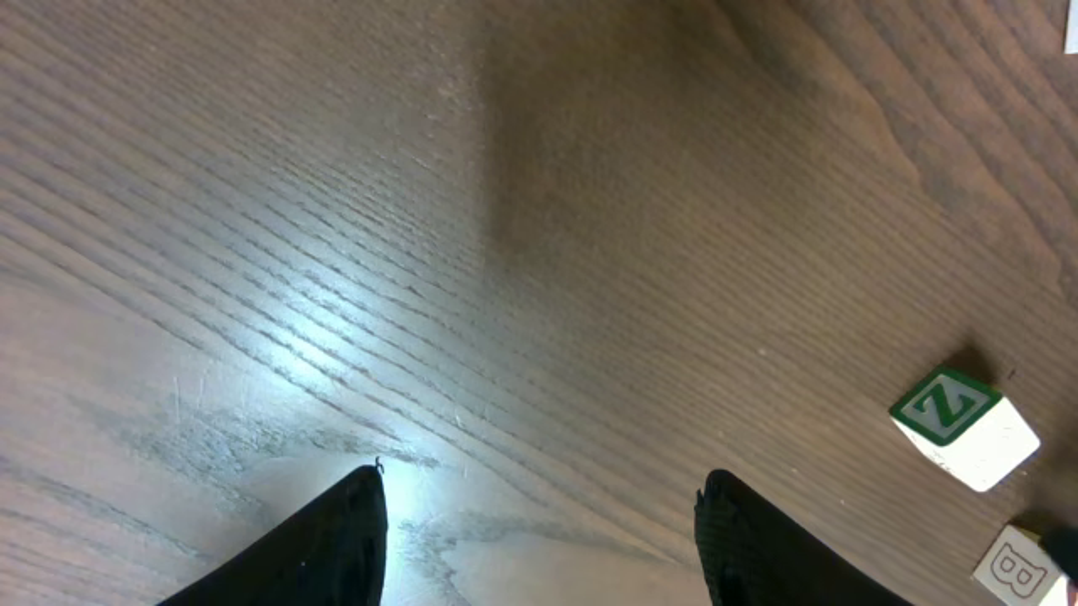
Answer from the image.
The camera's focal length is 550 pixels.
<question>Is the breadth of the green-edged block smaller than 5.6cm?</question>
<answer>yes</answer>
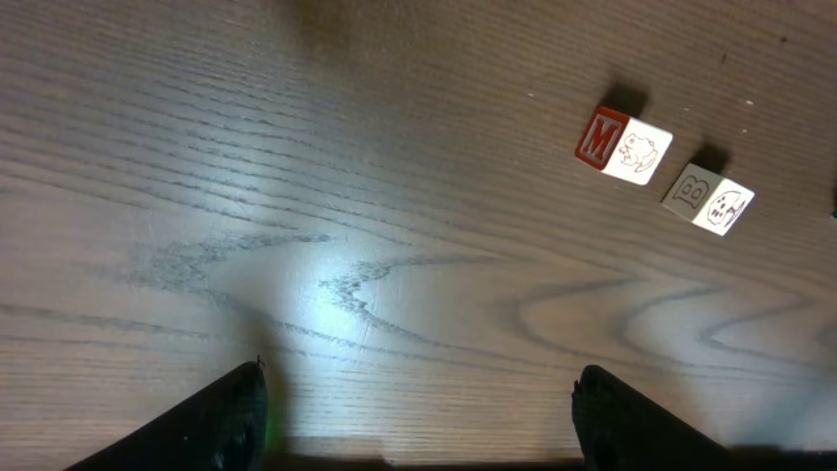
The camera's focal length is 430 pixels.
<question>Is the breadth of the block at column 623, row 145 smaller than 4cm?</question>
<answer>yes</answer>
